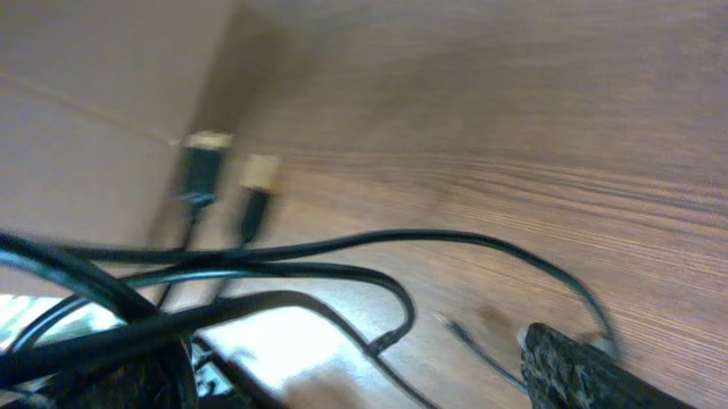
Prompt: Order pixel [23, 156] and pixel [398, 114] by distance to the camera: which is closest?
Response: Pixel [398, 114].

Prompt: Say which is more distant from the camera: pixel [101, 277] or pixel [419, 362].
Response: Pixel [419, 362].

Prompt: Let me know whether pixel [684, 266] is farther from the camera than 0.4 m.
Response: No.

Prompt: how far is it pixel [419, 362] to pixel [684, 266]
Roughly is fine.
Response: 0.23 m.

